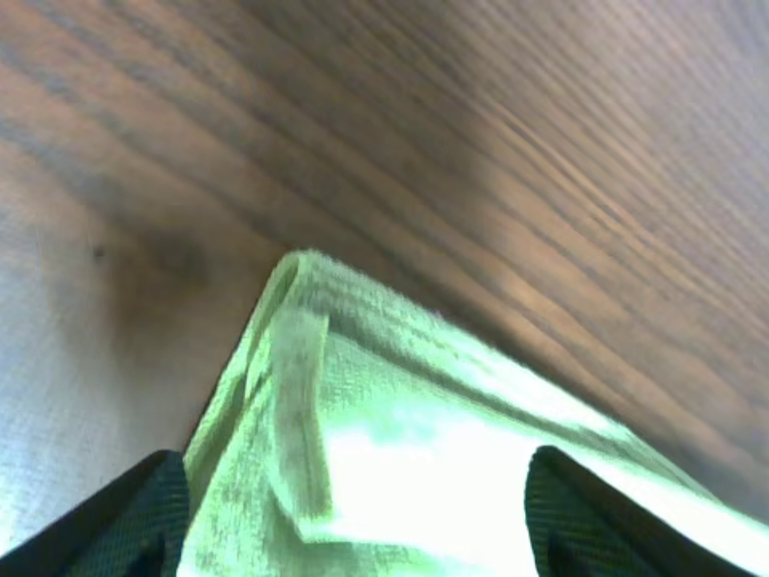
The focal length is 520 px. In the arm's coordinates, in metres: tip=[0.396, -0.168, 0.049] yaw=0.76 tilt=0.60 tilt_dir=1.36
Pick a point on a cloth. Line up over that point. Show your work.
Cloth: pixel (377, 425)
Going straight down, the gripper lands at: (244, 388)
Error right in the image ≈ 0.038 m
Error up in the image ≈ -0.015 m
Image right, in the arm's axes = (cos(yaw), sin(yaw)) = (cos(0.76), sin(0.76)) = (0.725, 0.689)
Image up, in the arm's axes = (-sin(yaw), cos(yaw)) = (-0.689, 0.725)
Move = error right × image right + error up × image up = 0.038 × (0.725, 0.689) + (-0.015) × (-0.689, 0.725) = (0.038, 0.015) m
Target = tip + move = (0.396, -0.168) + (0.038, 0.015) = (0.434, -0.153) m
Length of the move = √(0.038² + 0.015²) = 0.041 m
Lined up before moving (within 0.02 m)? 0.041 ≥ 0.02, so no
